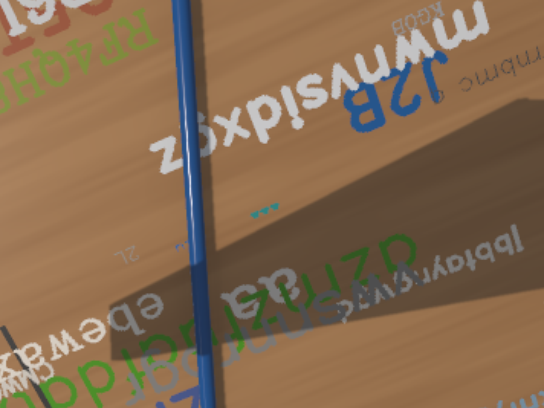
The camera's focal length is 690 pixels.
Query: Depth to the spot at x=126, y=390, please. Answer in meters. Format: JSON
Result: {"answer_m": 0.163}
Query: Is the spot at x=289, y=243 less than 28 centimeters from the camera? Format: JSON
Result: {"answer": true}
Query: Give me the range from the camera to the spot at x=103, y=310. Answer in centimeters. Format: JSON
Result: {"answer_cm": 15.7}
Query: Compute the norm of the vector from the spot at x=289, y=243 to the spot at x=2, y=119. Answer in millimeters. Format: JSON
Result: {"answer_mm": 69}
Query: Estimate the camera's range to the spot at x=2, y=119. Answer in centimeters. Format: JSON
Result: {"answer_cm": 14.4}
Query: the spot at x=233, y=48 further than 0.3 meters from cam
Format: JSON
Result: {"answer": false}
